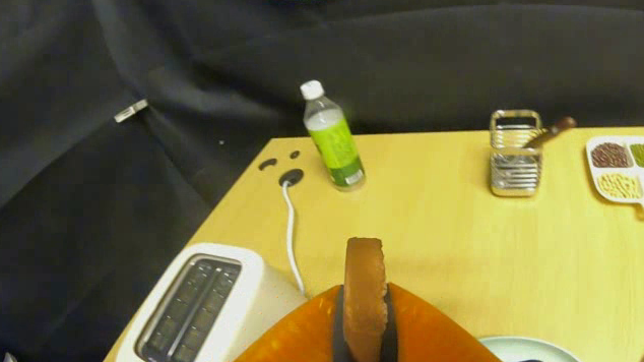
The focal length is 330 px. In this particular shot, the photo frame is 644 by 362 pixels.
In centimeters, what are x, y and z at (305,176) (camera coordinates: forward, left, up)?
(66.1, 3.4, 1.0)

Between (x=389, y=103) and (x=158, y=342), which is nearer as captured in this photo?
(x=158, y=342)

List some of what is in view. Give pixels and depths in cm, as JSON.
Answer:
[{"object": "white toaster", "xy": [197, 316], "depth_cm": 25.4}, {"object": "desk", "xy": [522, 245], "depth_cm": 36.4}]

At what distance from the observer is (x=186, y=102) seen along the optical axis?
2.721ft

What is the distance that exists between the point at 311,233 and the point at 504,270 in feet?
0.955

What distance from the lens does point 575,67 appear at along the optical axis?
0.442 metres

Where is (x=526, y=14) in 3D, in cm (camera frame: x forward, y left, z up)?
(41.6, -33.7, 32.1)

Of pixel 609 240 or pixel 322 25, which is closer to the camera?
pixel 609 240

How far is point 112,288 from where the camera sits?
0.716 m

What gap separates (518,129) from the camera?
16.39 inches

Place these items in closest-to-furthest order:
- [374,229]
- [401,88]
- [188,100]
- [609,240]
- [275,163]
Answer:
[609,240], [374,229], [401,88], [275,163], [188,100]

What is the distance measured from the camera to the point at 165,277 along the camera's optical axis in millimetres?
303

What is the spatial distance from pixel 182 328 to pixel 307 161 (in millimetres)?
508

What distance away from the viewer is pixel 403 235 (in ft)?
1.484

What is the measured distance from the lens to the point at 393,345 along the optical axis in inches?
3.69

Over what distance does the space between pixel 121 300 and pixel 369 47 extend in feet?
3.077

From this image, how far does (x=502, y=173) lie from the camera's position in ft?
1.428

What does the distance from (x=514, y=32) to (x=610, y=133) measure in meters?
0.289
